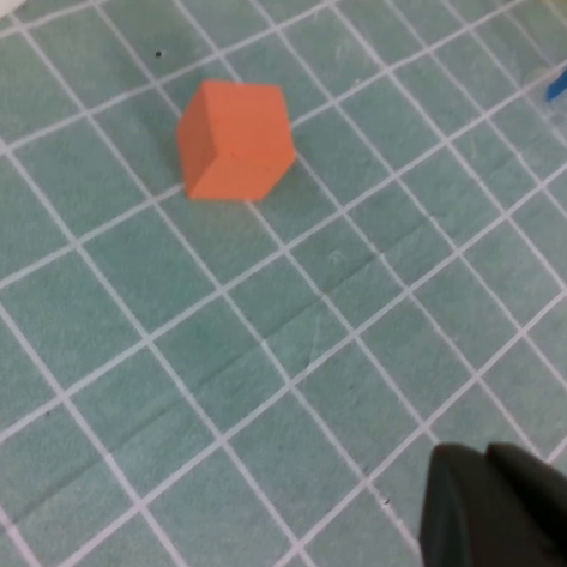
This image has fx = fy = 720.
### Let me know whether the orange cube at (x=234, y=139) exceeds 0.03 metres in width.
yes

